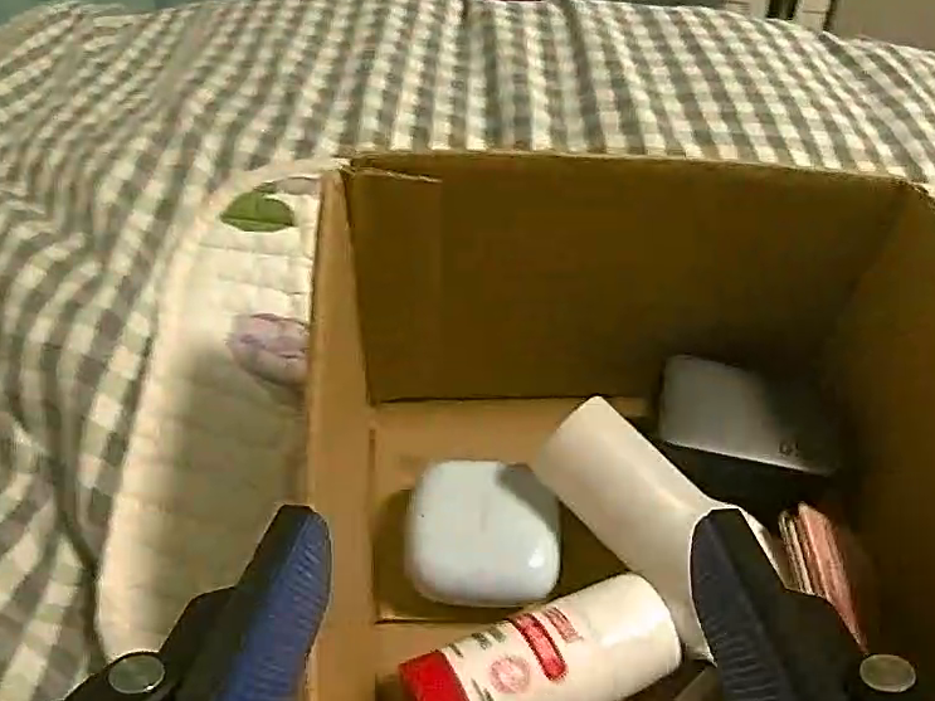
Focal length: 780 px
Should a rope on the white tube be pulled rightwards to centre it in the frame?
no
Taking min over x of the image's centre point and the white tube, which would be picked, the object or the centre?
the centre
